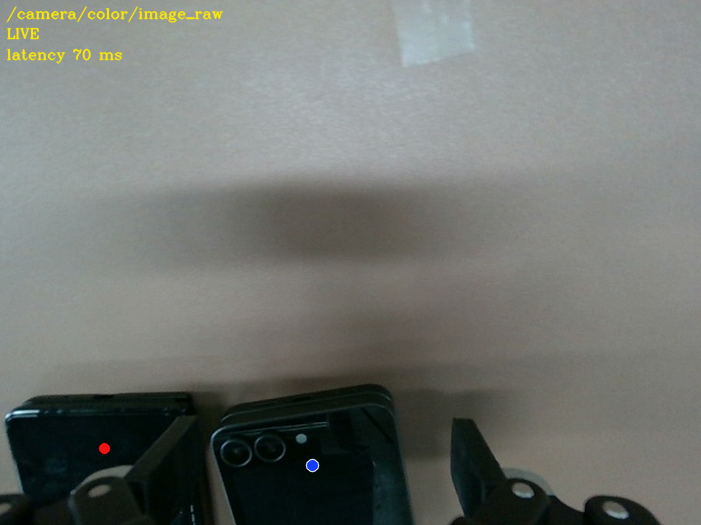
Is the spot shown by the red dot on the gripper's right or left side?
left
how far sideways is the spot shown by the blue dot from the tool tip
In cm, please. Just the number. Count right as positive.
-0.5
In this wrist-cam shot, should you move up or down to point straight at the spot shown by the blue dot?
down
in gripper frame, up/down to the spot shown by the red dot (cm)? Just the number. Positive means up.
-1.0
